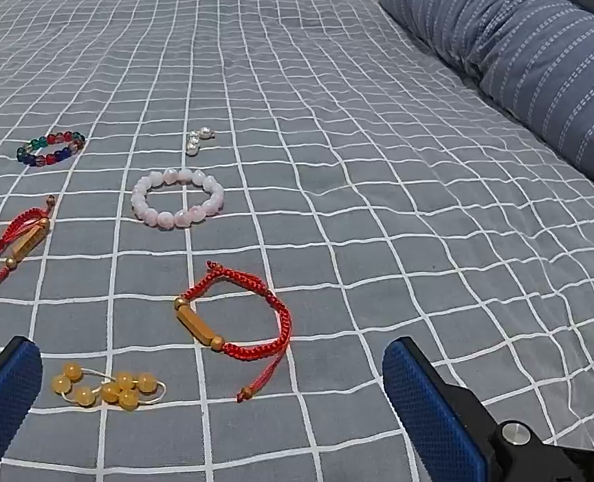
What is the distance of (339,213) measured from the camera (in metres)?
0.33

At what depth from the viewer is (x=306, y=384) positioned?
0.705 feet

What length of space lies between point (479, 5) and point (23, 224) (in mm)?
794

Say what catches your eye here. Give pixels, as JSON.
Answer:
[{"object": "loose amber bead string", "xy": [105, 388]}]

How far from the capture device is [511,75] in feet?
1.85

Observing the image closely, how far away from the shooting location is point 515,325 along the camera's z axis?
26.3cm

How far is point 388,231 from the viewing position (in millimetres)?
323

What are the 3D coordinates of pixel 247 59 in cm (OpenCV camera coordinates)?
(-7.4, -30.3, 65.7)

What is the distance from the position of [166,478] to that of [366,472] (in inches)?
3.56

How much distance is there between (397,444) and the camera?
188mm

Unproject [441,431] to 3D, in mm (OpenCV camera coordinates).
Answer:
(33, 41, 82)

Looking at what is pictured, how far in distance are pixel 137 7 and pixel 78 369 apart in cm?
92.7

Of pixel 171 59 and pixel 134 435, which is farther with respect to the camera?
pixel 171 59

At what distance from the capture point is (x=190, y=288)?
0.813 ft

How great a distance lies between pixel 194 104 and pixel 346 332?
355 millimetres

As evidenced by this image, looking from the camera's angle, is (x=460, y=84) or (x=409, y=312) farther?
(x=460, y=84)

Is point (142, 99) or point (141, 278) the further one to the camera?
point (142, 99)

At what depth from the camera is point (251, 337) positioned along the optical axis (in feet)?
0.76
